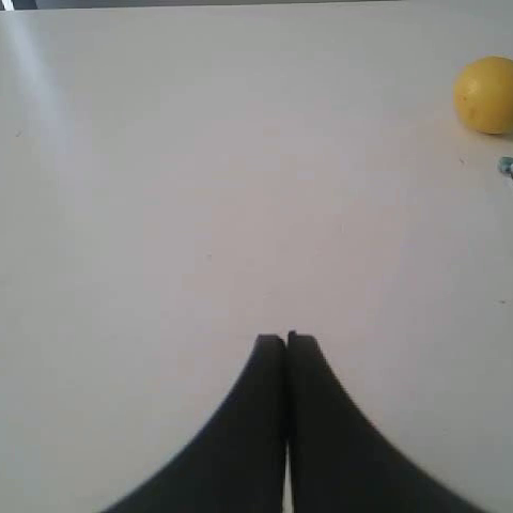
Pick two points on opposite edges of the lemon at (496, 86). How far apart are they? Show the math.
Actual size ~ 5.9 cm
Edge pixels: (496, 56), (496, 135)
Size in the image = 135 - 56 = 79 px
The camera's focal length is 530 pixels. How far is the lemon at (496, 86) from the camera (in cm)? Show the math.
Distance = focal length * actual size / size in the image = 530 * 5.9 / 79 = 39.6 cm
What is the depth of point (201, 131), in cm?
44.2
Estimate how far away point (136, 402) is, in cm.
25.2
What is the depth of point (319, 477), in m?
0.067
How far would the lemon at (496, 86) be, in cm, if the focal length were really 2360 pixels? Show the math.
Distance = focal length * actual size / size in the image = 2360 * 5.9 / 79 = 176.3 cm
